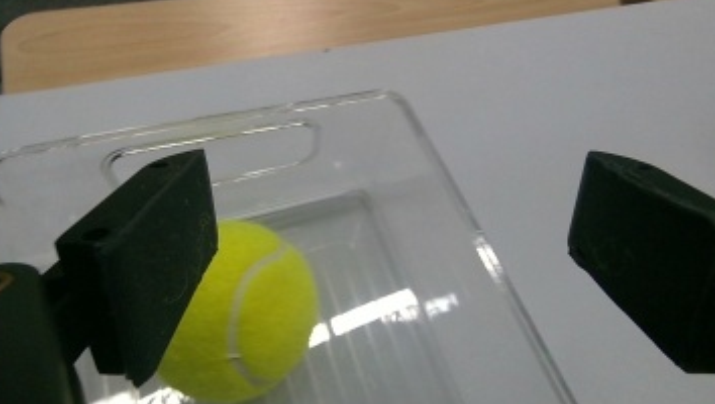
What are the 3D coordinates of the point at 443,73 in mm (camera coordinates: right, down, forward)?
(61, -91, 313)

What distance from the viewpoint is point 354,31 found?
360mm

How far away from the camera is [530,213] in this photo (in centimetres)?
25.8

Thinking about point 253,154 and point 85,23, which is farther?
point 85,23

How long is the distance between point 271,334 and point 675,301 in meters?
0.113

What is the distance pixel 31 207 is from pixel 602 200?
201mm

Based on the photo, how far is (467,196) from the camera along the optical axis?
0.843 feet

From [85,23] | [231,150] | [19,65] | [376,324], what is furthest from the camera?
[85,23]

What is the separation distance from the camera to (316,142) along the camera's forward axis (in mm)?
261

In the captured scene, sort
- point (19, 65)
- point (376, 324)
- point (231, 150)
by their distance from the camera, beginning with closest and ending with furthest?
point (376, 324)
point (231, 150)
point (19, 65)

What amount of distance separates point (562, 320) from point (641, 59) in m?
0.257

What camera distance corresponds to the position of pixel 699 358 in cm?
6.8

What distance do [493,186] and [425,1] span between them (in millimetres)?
216

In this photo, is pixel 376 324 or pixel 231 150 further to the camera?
pixel 231 150

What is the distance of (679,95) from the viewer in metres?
0.340

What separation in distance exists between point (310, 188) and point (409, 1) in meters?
0.238

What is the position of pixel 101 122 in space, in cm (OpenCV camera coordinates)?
(-14.7, -4.6, 25.4)

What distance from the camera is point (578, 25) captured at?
1.215ft

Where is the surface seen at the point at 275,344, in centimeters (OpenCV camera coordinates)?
(-2.7, 4.8, 14.6)

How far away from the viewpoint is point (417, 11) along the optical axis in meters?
0.385

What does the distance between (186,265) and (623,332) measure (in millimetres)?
230

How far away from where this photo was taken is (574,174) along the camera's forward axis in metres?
0.280
